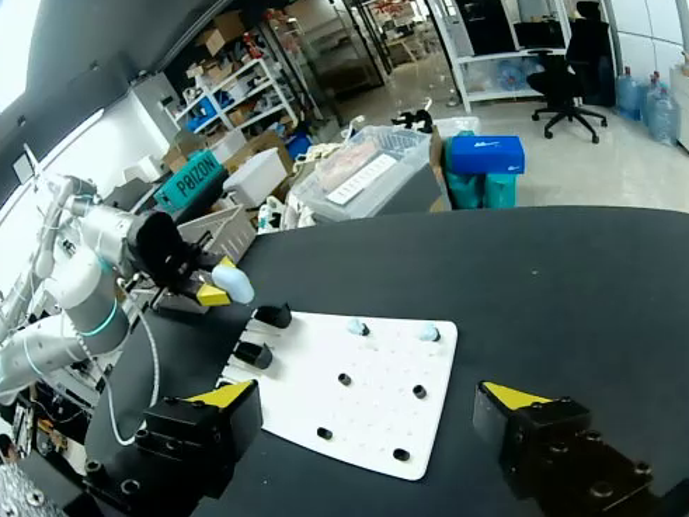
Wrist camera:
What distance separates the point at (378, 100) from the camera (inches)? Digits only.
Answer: 158.5
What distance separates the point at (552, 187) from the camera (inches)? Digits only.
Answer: 53.7
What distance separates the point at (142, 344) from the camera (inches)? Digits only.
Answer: 22.6
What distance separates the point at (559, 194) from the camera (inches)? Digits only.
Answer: 51.3
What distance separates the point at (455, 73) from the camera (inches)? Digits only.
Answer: 94.5
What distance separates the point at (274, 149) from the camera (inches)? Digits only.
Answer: 75.5
